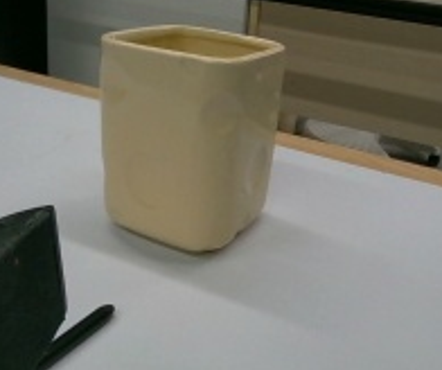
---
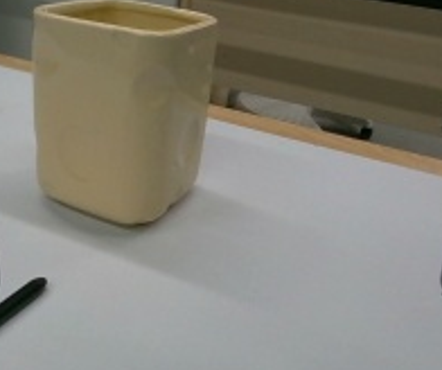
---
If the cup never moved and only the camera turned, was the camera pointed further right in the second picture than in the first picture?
Yes
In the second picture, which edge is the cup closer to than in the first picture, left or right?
Left
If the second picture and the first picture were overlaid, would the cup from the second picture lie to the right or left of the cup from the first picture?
Left
